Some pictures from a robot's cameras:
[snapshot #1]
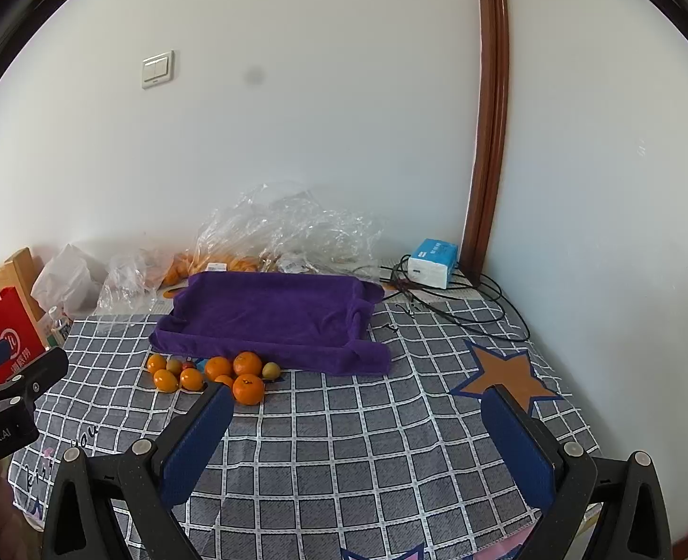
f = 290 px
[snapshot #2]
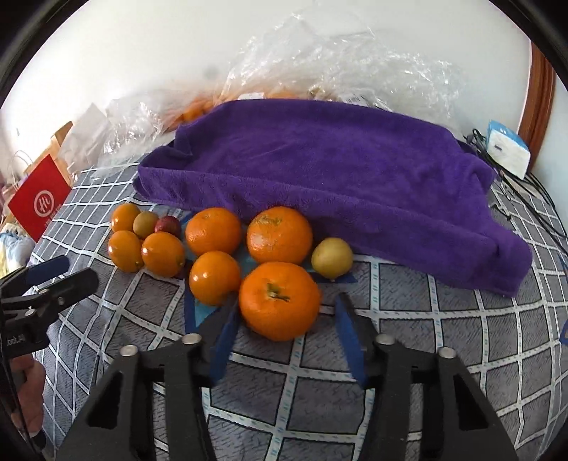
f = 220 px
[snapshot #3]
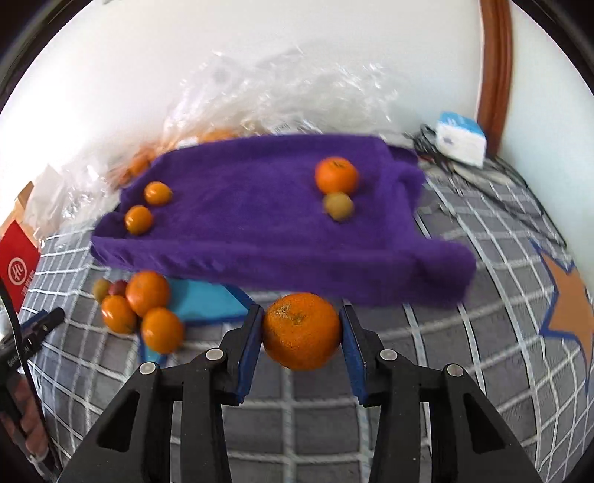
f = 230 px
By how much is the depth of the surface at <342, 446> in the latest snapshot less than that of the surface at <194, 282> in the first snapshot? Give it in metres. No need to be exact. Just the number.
0.44
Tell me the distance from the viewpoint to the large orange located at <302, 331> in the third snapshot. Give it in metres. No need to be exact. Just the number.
0.09
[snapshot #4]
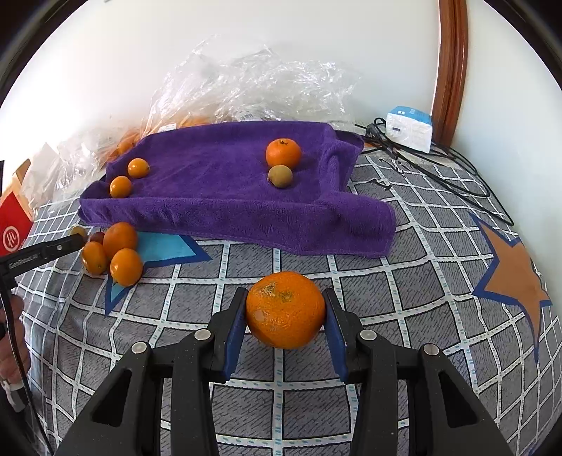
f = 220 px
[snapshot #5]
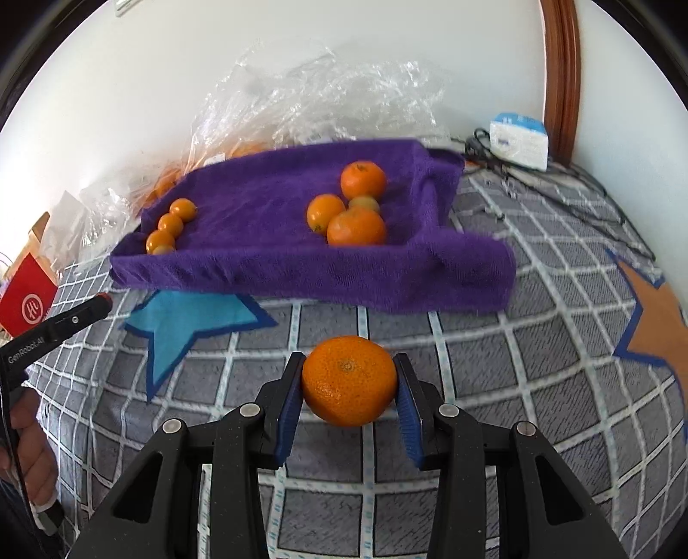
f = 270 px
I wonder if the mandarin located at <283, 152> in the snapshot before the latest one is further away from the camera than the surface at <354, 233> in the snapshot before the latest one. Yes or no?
yes
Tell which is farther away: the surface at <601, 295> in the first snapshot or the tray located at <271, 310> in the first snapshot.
tray located at <271, 310> in the first snapshot
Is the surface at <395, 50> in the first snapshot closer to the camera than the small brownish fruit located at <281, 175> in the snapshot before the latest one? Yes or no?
no
